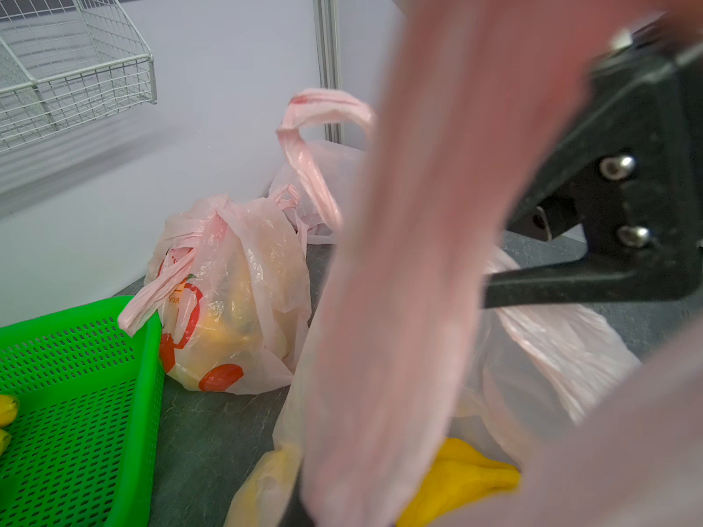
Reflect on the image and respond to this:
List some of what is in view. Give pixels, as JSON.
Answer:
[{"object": "banana", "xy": [469, 475]}]

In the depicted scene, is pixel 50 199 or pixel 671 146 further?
pixel 50 199

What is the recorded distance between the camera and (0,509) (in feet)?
0.888

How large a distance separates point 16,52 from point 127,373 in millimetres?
385

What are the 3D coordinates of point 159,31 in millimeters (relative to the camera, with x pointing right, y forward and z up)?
(-293, 421, 330)

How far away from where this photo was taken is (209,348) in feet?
1.027

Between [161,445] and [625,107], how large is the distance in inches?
16.94

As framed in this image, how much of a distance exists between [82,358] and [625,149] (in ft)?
1.640

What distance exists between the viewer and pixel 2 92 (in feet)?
0.718

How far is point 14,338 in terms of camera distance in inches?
12.03

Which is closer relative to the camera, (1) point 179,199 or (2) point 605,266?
(2) point 605,266

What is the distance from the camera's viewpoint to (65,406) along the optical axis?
1.125 feet

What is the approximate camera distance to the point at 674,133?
0.225 feet

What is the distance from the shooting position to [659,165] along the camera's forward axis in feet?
0.231

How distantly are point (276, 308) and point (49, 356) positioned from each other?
0.930 ft

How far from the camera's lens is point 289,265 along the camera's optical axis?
1.163 feet

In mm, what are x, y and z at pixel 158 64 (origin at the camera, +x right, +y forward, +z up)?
(-303, 436, 293)

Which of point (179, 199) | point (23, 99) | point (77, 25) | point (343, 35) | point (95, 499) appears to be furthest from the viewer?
point (343, 35)
